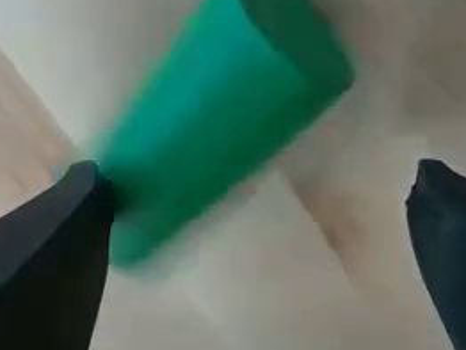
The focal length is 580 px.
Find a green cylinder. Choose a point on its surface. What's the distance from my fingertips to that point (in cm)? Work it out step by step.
Where the fingertips would meet: pixel (258, 193), depth ~ 11.0 cm
Green cylinder: pixel (226, 105), depth ~ 8.9 cm
Forward = object depth - fingertip depth = 8.9 - 11.0 = -2.1 cm
Right of the fingertips ~ -0.7 cm
Down from the fingertips ~ -1.7 cm
Straight-line distance = sqrt(forward**2 + right**2 + down**2) = sqrt((-2.1)**2 + (-0.7)**2 + (-1.7)**2) = 2.8 cm
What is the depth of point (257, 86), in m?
0.087
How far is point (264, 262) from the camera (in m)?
0.145
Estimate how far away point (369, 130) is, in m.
0.121
